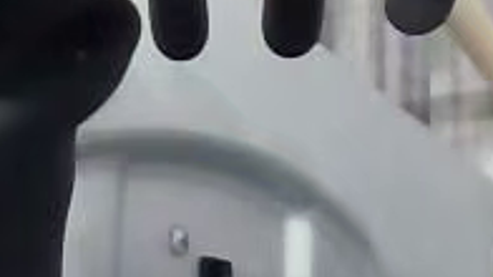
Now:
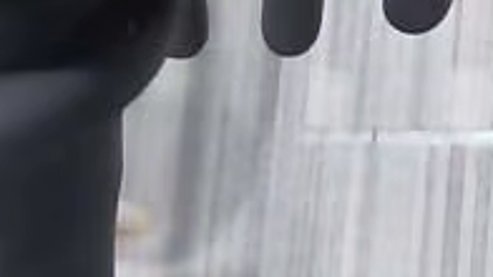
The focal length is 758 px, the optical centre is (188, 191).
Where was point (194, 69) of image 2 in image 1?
out of view
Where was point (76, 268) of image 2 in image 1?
on the gripper
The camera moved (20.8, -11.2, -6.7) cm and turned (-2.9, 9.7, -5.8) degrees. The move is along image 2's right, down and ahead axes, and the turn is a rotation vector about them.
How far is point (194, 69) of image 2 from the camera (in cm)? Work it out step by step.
In image 1: out of view, so can't triangulate
Depth ≈ 69.2 cm
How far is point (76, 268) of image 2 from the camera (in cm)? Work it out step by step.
In image 1: it moves with the camera, so can't triangulate
Depth ≈ 6.3 cm
